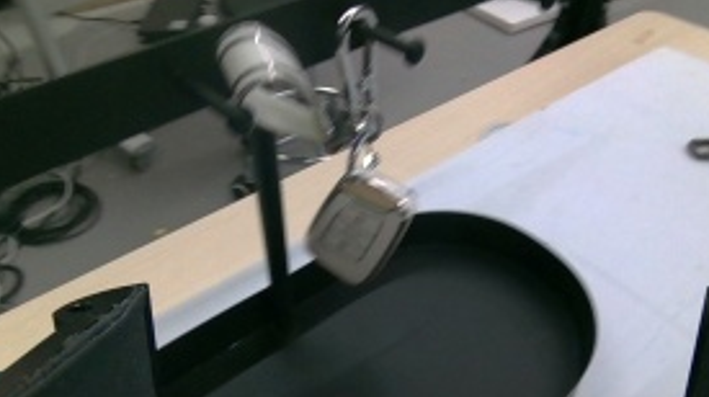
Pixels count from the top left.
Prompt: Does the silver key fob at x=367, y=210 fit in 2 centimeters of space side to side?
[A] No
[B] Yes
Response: A

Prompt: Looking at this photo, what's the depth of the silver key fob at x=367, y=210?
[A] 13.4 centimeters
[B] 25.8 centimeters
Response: B

